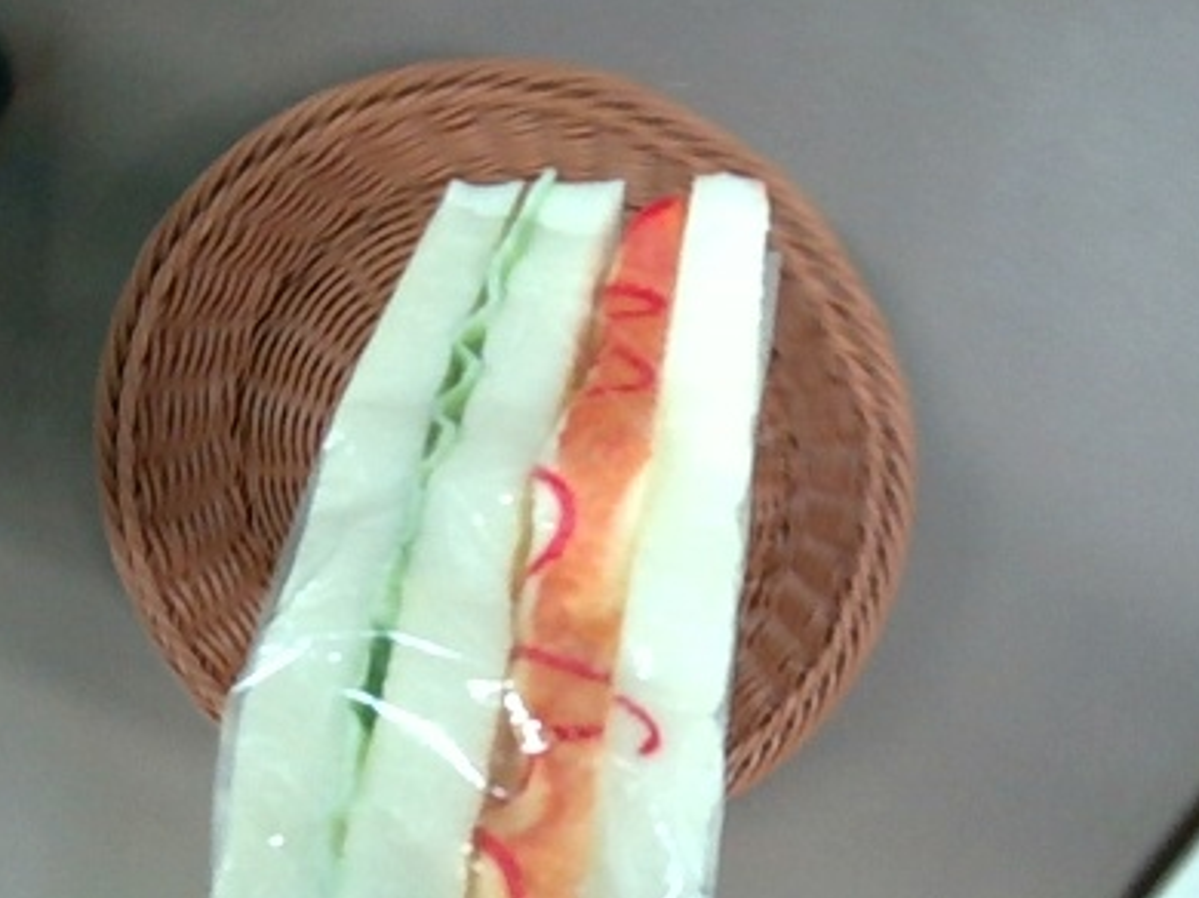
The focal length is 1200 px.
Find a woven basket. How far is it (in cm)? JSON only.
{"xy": [256, 293], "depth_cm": 44.3}
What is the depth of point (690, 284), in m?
0.169
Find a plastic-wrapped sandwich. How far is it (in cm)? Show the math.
Pixel: (474, 727)
Edges: (234, 691), (723, 741)
Span in the image = sqrt((723 - 234)^2 + (741 - 691)^2) = 492 px
True span ≈ 5.3 cm
Depth = focal length * true span / span in the image = 1200 * 5.3 / 492 = 12.9 cm
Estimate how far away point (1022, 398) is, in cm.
45.6
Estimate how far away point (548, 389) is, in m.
0.156
